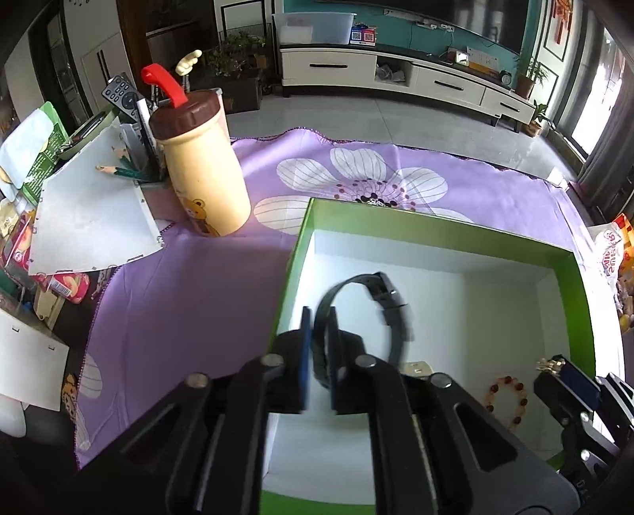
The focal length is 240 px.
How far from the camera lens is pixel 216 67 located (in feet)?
3.959

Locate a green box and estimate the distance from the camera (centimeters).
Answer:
(436, 234), 17.5 centimeters

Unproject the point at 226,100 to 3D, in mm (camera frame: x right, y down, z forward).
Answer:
(-573, -952, 1243)

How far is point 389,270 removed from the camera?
218mm

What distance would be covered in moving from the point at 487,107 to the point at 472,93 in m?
0.188

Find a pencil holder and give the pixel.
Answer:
[147,174]

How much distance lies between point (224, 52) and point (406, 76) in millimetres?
1237

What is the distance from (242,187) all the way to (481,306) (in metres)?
0.265

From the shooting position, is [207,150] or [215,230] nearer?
[207,150]

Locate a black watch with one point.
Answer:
[369, 306]

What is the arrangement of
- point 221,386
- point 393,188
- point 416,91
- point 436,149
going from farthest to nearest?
point 416,91
point 436,149
point 393,188
point 221,386

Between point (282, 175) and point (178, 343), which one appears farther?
point (282, 175)

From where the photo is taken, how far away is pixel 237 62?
47.92 inches

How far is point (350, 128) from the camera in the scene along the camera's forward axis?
1.193m

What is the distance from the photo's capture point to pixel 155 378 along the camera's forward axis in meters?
0.158

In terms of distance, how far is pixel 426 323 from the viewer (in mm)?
189

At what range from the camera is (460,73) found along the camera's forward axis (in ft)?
3.594

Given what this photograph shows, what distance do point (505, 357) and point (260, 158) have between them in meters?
0.372

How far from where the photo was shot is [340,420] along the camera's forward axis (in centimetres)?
14.9

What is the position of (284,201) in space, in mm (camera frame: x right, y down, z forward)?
(-36, -55, 269)
